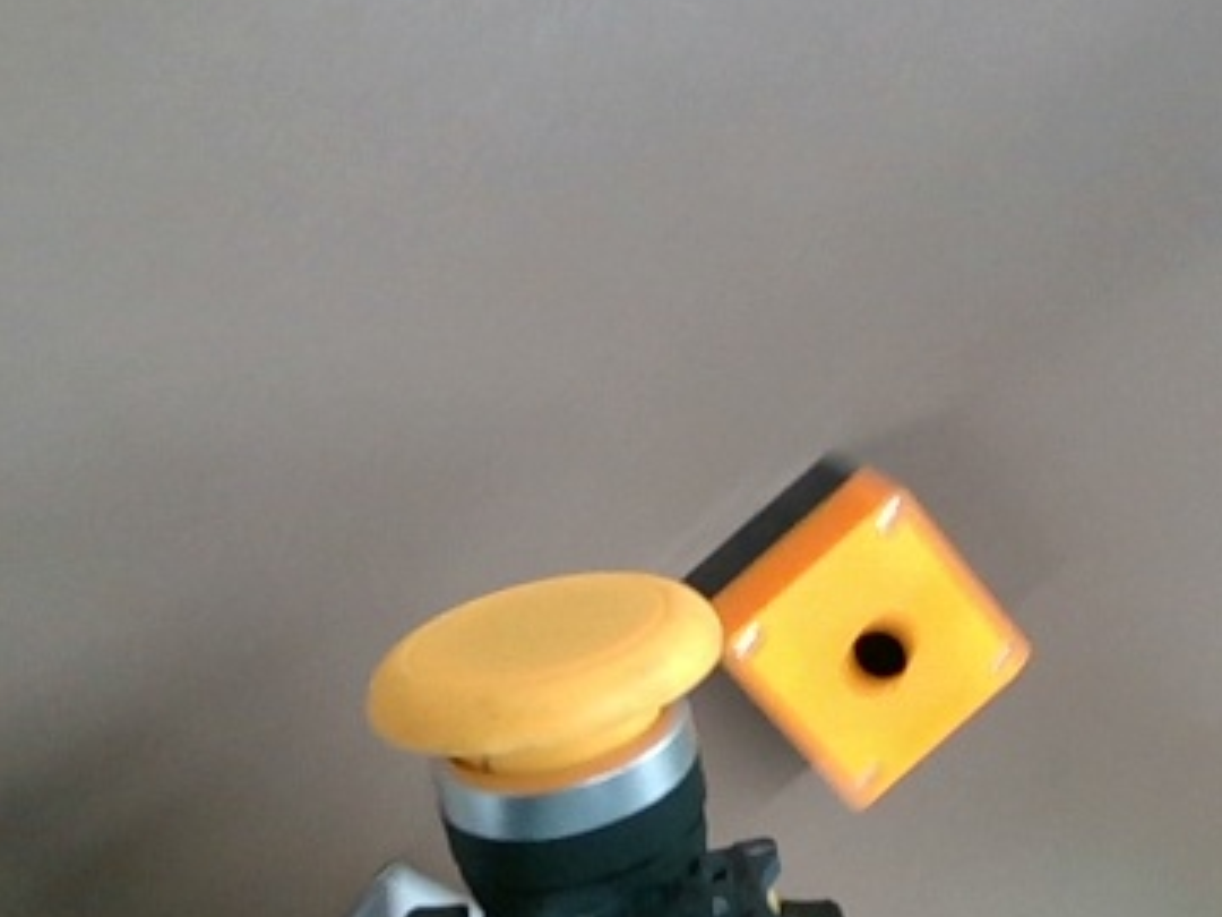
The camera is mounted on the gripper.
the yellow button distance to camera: 5.5 in.
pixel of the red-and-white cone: Not in this picture.
